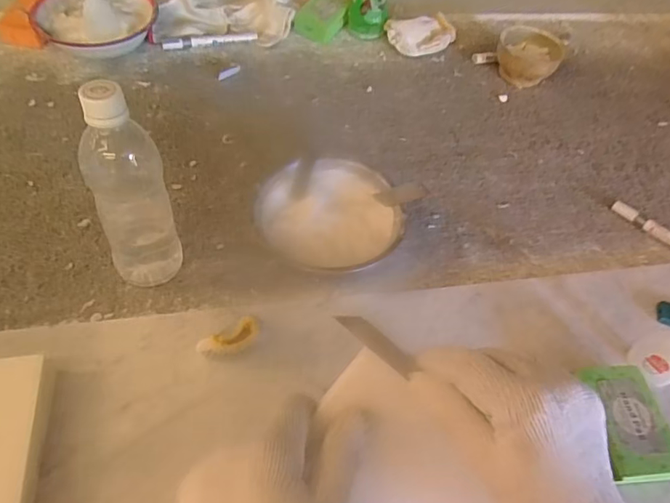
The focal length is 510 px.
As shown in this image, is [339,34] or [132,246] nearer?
[132,246]

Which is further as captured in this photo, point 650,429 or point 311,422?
point 650,429

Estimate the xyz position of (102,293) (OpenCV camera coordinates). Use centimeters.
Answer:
(-22.8, 4.1, 49.8)

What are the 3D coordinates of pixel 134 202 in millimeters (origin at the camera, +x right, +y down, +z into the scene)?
(-174, -42, 439)

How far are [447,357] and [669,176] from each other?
575mm

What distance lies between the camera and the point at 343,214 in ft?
1.795

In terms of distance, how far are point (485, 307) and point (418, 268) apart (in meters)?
0.080

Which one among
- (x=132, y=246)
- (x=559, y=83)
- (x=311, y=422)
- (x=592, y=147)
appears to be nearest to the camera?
(x=311, y=422)

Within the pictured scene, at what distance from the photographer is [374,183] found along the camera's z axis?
567 mm

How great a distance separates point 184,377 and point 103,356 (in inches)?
2.91

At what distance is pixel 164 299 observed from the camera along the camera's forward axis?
49.9 centimetres

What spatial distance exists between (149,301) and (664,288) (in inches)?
21.62

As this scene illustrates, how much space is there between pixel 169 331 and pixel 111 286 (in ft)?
0.286

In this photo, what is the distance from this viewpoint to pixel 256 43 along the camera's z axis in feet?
2.551

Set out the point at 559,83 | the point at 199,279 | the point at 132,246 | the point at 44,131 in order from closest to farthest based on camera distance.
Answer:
1. the point at 132,246
2. the point at 199,279
3. the point at 44,131
4. the point at 559,83

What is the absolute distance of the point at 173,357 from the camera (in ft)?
1.480

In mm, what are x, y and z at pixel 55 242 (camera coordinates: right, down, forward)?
(-291, -9, 528)

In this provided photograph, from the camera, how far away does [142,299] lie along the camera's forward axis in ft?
1.634

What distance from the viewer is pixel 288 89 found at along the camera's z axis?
72.4 cm

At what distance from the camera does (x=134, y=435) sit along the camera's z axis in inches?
16.14

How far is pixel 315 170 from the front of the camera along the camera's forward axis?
1.851 ft

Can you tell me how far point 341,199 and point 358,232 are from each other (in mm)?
45
